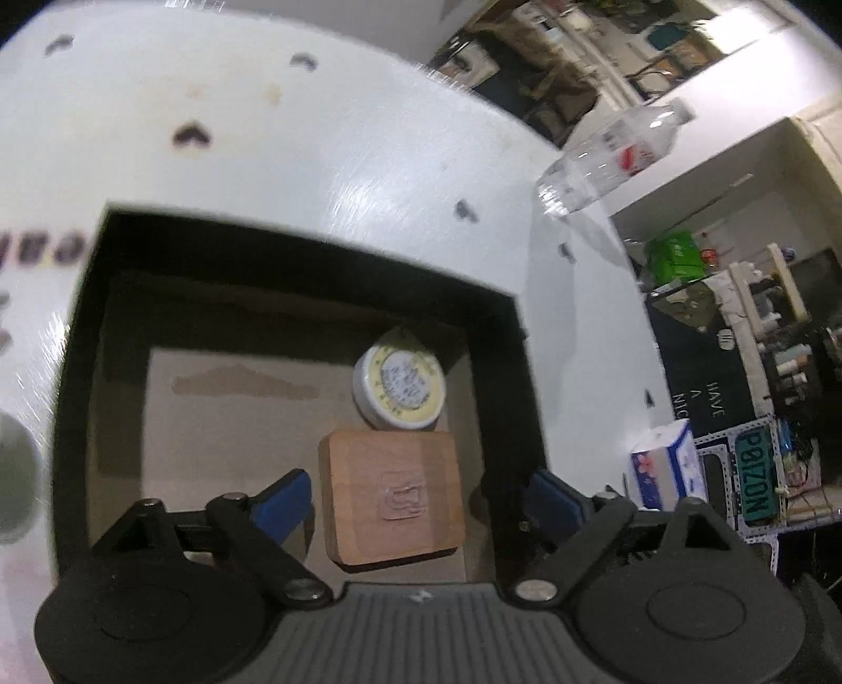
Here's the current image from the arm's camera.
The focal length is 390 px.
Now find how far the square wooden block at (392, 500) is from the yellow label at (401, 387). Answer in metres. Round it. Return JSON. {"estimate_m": 0.06}
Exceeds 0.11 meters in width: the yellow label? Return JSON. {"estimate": false}
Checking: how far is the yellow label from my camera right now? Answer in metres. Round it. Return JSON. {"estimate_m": 0.21}
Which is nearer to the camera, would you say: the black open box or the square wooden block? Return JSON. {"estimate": "black open box"}
